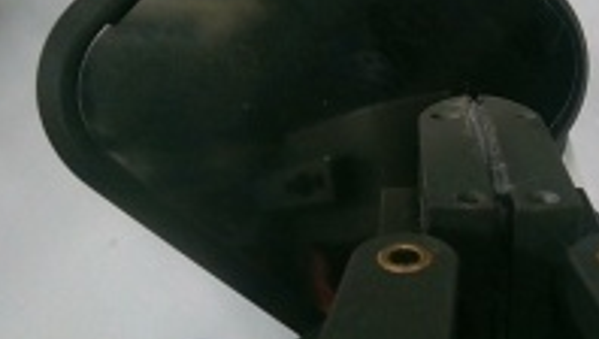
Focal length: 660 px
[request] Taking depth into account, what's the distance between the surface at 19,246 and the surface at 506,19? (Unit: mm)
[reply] approximately 263 mm
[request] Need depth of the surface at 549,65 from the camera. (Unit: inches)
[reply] approximately 5.4 in
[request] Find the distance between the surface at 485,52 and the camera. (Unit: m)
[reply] approximately 0.128 m
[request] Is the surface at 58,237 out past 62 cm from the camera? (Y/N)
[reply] N
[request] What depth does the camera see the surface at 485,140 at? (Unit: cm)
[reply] approximately 9.7 cm
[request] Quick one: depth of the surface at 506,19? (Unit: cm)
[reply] approximately 12.7 cm
